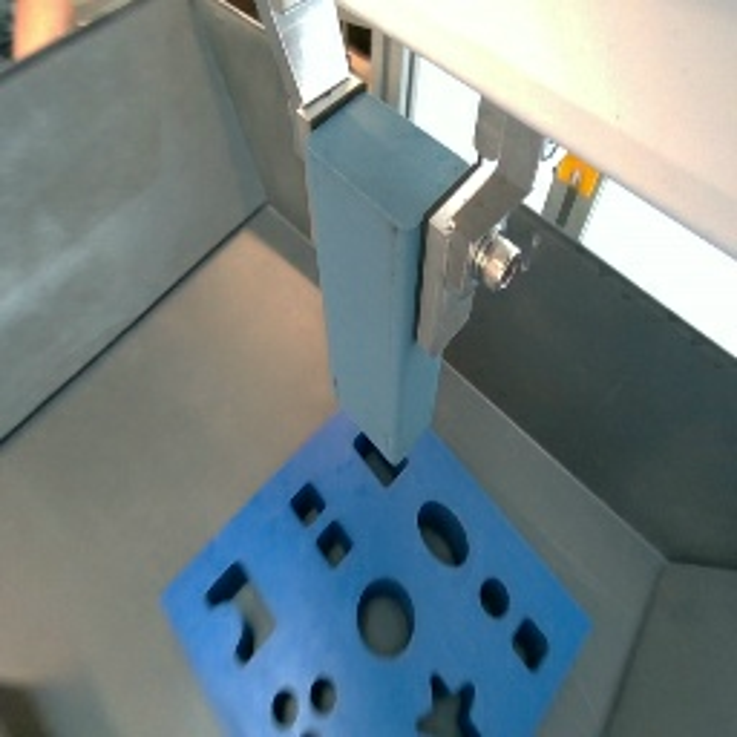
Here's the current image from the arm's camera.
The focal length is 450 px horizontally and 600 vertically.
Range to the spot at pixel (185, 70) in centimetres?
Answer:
around 51.5 cm
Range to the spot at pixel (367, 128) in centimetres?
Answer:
around 12.3 cm
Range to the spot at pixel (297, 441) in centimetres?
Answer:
around 43.8 cm
